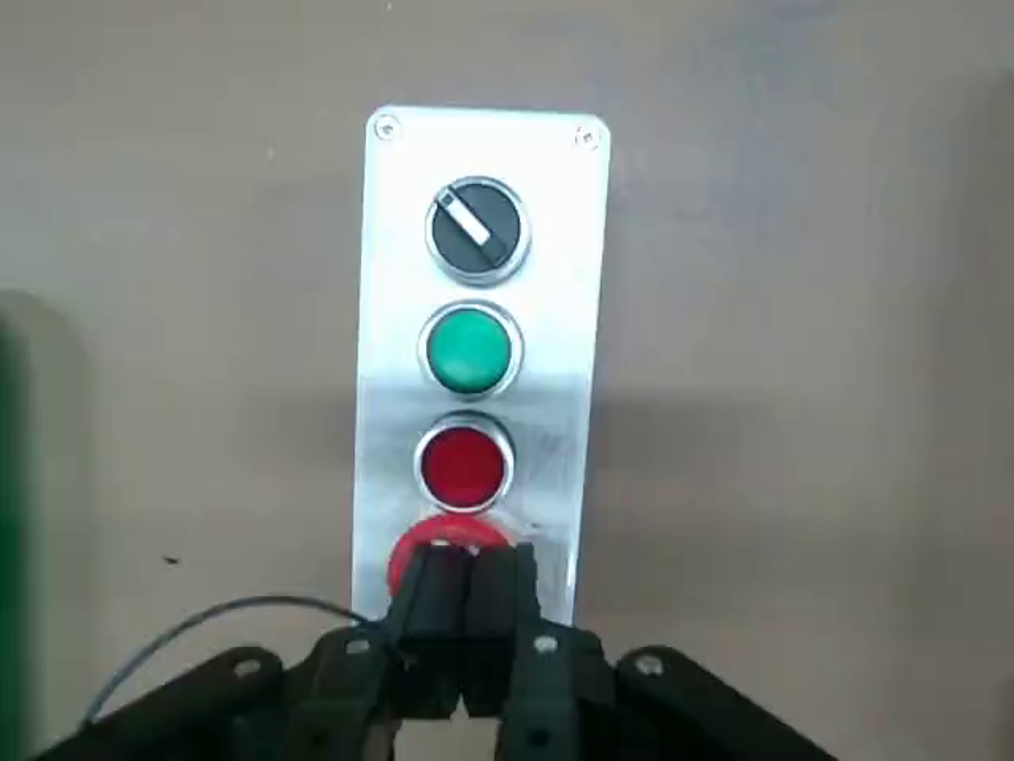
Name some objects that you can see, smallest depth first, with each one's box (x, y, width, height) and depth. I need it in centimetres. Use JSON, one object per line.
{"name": "metal control box", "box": [353, 106, 257, 515], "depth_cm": 16.3}
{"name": "green object", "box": [428, 308, 84, 87], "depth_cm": 17.1}

